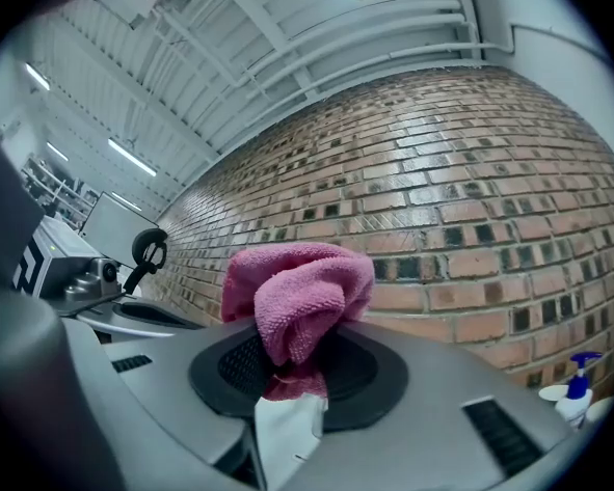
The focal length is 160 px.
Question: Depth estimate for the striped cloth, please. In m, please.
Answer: There isn't a striped cloth in this view.

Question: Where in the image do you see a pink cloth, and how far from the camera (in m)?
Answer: (301, 290), 0.077 metres

